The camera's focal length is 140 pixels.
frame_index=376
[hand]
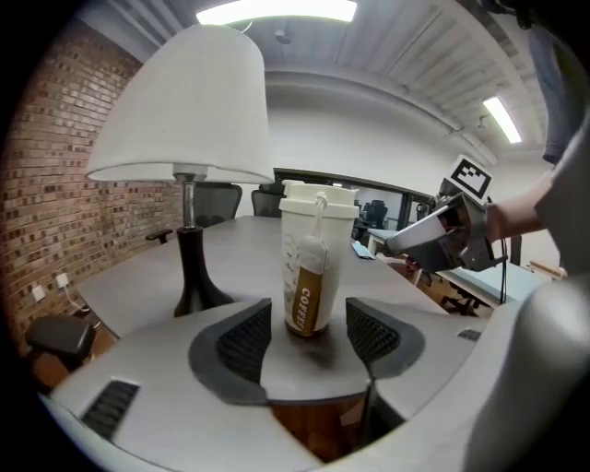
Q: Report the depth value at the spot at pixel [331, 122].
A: around 173 centimeters
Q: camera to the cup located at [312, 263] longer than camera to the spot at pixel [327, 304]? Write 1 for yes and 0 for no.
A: 0
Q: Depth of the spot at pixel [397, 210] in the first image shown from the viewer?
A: around 245 centimeters
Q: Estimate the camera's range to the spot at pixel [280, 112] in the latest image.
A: around 166 centimeters
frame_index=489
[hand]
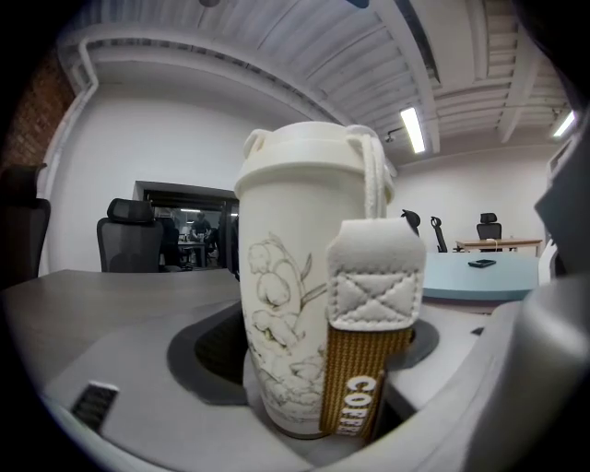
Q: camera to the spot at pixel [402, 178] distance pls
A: around 288 centimeters
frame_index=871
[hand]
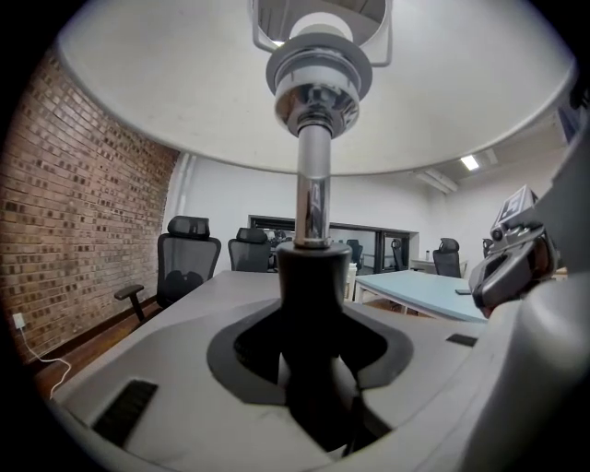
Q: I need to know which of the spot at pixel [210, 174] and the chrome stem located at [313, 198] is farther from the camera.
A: the spot at pixel [210, 174]
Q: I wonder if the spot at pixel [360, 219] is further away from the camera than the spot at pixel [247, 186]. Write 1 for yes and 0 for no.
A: 1
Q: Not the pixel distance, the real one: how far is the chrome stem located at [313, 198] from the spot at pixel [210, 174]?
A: around 230 centimeters
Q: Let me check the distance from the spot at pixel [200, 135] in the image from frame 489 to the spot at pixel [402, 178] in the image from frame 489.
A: around 387 centimeters
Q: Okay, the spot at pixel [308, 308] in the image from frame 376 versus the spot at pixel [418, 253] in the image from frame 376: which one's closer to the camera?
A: the spot at pixel [308, 308] in the image from frame 376
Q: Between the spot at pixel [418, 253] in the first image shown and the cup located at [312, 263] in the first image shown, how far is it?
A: around 16 centimeters
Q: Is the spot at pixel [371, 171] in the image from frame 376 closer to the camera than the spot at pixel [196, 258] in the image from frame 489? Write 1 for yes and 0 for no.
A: 0
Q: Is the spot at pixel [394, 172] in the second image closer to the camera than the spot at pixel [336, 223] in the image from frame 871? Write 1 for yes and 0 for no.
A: 0
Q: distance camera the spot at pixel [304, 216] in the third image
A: around 6 centimeters
